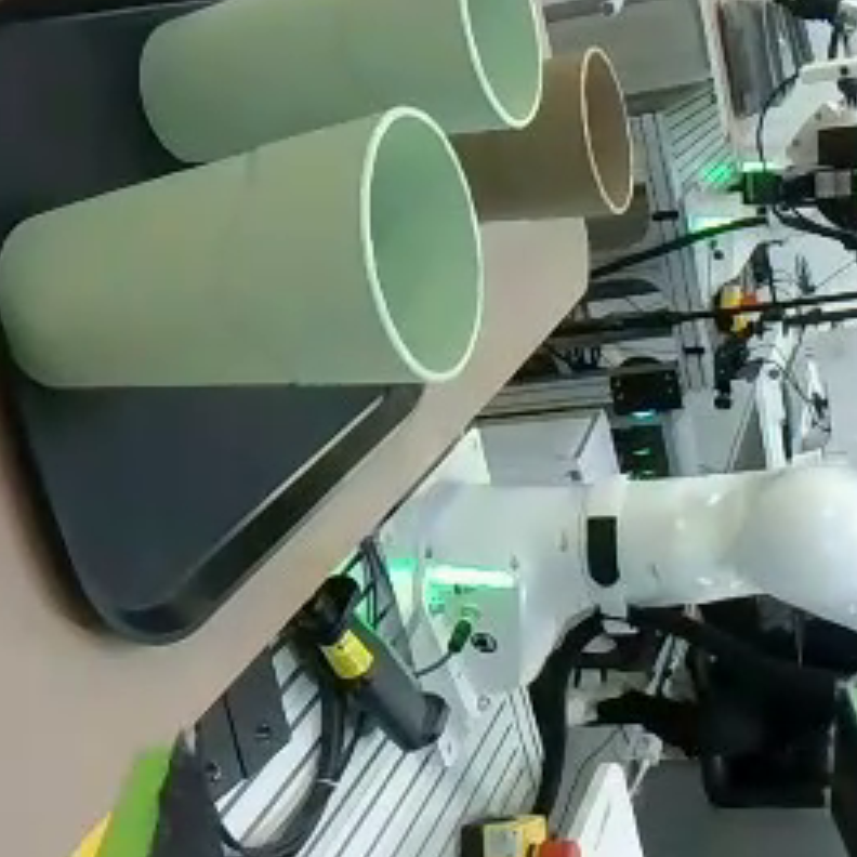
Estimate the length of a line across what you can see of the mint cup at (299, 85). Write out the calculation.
Actual size ~ 17.3 cm
Opposite edges: (155, 132), (538, 8)
Size in pixels = sqrt((538 - 155)**2 + (132 - 8)**2) = 403 px
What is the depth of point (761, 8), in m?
2.304
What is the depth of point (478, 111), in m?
0.445
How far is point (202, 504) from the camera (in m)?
0.491
